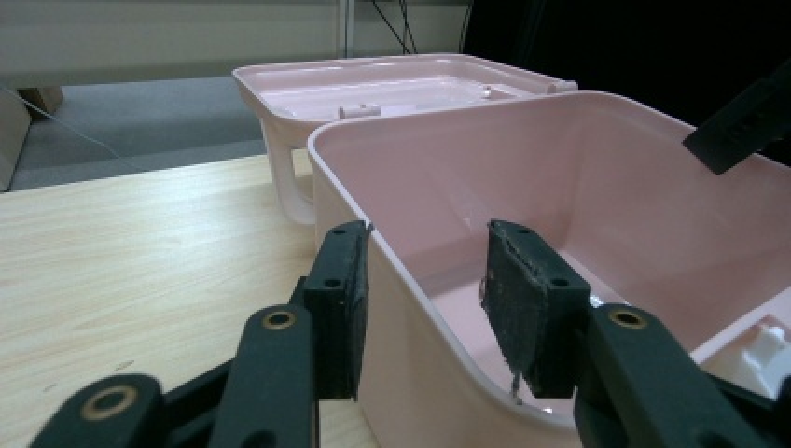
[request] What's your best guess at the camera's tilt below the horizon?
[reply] 37 degrees
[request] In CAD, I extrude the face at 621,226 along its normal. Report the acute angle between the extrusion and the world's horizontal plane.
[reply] 2 degrees
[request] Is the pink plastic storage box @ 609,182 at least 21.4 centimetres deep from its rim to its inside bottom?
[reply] no
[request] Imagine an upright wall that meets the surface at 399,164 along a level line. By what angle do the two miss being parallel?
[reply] 3 degrees
